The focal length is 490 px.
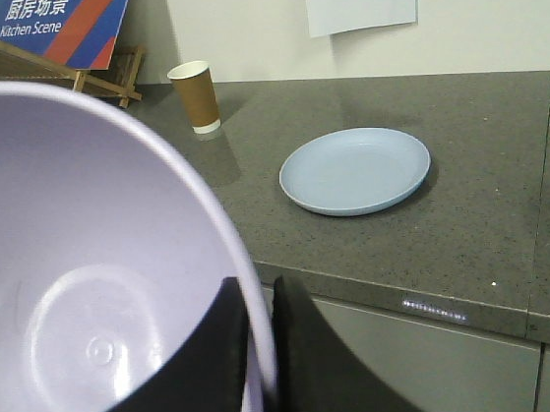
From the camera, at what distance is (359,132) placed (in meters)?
0.83

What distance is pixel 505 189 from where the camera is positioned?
666 millimetres

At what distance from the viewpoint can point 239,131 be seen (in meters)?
1.00

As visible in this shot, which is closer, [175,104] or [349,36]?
[349,36]

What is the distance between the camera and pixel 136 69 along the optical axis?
127.2cm

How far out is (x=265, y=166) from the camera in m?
0.86

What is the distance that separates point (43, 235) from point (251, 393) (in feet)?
0.30

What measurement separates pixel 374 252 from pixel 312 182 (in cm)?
18.8

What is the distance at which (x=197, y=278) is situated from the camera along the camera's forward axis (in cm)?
14.8

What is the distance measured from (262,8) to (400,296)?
2.569 feet

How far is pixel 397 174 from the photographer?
73.6cm

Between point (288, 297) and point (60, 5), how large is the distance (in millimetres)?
1318

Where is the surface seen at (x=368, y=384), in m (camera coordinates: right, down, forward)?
(0.014, 0.027, 0.073)

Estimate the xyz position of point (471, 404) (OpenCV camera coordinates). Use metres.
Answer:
(0.255, 0.258, 0.648)

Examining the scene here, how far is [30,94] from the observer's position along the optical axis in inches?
4.54

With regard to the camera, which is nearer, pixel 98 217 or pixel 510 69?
pixel 98 217

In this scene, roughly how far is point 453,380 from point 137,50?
108.5cm

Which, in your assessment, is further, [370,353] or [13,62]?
[13,62]

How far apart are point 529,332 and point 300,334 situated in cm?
51.8

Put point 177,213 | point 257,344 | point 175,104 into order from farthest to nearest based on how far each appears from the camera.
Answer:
point 175,104 > point 177,213 > point 257,344

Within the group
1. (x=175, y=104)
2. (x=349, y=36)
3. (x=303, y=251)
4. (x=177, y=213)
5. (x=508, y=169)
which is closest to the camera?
(x=177, y=213)

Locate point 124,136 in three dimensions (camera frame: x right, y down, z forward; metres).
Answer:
(-0.041, -0.019, 0.130)

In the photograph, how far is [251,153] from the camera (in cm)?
91.0
